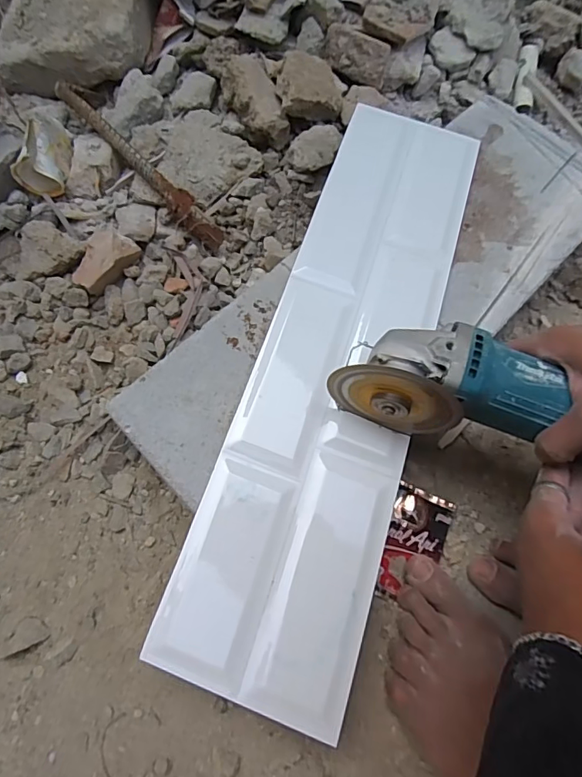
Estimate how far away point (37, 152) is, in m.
0.55
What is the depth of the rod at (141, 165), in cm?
56.9
